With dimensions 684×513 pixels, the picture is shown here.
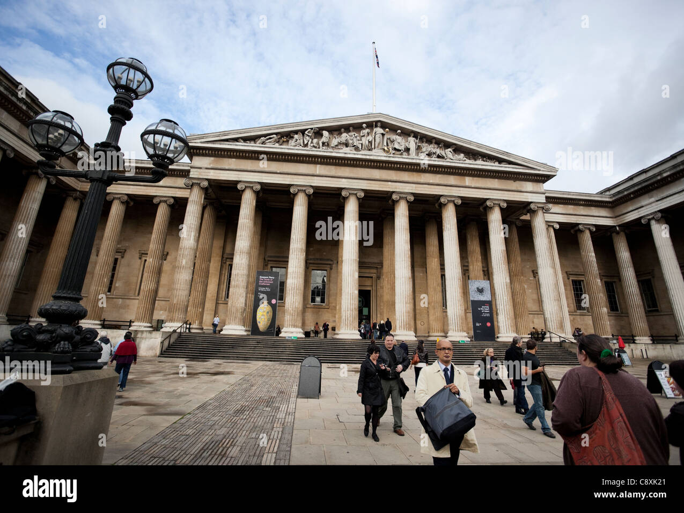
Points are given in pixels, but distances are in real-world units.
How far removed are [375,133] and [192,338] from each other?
1763 cm

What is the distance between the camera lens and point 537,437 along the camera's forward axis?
18.5 ft

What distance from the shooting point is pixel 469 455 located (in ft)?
15.1

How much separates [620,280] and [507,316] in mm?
16242

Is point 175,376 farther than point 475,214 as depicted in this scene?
No

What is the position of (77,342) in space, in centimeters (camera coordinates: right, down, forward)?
(-254, 82, 308)

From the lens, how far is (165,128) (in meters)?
4.15

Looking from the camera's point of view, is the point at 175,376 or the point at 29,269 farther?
the point at 29,269

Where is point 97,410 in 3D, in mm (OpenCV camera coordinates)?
(-2319, 1456, 3036)

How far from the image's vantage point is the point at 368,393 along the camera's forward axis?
5435 mm

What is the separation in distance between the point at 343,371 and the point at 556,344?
48.7 ft

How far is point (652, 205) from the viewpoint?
23164 millimetres

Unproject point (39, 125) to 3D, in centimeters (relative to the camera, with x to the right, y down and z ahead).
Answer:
(-378, -164, 401)

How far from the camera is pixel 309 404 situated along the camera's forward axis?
24.8ft

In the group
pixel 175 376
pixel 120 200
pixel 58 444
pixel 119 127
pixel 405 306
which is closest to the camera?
pixel 58 444

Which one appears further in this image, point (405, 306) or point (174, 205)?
point (174, 205)

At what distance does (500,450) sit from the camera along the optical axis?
192 inches

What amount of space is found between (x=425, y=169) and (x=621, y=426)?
21.4 meters

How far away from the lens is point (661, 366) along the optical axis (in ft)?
30.7

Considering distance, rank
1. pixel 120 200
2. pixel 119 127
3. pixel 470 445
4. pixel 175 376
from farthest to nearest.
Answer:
pixel 120 200 > pixel 175 376 > pixel 119 127 > pixel 470 445

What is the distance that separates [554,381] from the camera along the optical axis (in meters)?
11.4

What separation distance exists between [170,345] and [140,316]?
395 centimetres

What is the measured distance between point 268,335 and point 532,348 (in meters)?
14.7
